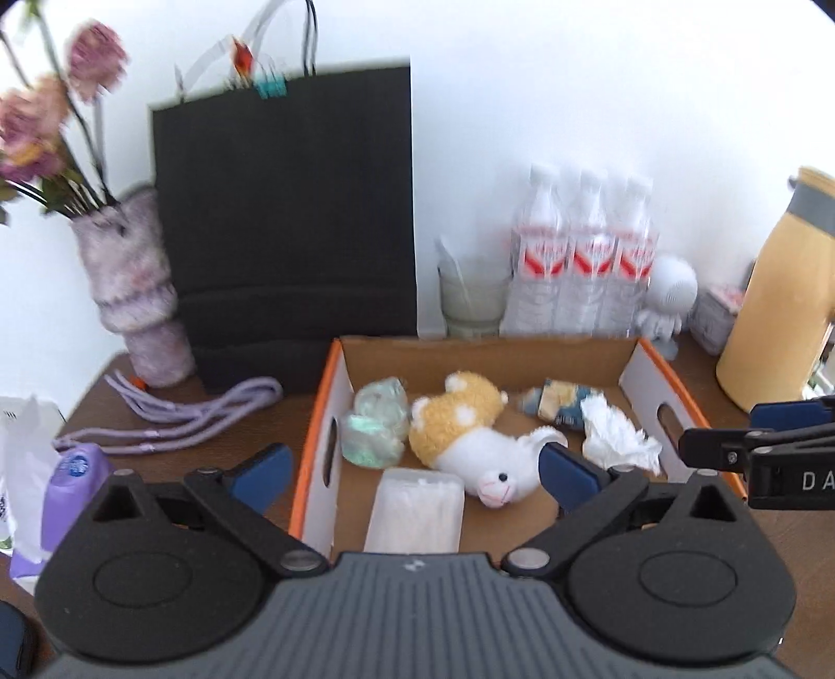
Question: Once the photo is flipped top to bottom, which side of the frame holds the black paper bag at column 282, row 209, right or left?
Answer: left

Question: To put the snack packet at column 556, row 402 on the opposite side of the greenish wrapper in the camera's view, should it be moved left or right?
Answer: left

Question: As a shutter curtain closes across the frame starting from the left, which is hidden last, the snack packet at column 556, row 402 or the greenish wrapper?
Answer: the snack packet

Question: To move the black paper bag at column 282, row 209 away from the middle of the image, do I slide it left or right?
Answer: left

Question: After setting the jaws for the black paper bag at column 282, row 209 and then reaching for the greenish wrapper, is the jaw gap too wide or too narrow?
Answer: too wide

